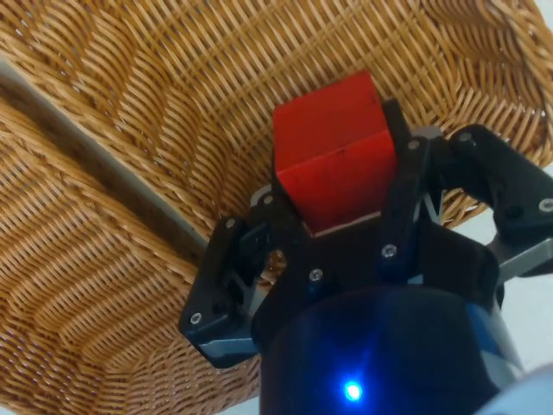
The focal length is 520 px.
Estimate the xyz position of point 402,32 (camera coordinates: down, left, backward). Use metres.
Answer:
(-0.097, -0.065, -0.278)

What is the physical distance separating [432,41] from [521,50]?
0.053 meters

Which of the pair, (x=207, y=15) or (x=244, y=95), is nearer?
(x=207, y=15)

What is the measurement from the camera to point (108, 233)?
359 mm

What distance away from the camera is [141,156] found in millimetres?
261

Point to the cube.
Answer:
(333, 156)

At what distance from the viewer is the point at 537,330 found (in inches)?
17.85

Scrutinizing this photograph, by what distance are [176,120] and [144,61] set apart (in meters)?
0.034

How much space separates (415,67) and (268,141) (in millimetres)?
92

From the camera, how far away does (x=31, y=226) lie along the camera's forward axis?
353 mm

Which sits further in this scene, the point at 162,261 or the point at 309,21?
the point at 162,261

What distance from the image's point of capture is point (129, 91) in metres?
0.270

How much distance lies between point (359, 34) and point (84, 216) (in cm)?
20.8

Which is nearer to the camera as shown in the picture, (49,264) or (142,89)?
(142,89)

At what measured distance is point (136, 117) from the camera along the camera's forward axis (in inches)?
10.55

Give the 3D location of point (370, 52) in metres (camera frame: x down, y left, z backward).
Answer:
(-0.089, -0.049, -0.284)

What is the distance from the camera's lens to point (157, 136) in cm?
27.5

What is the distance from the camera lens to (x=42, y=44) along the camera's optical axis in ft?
0.811
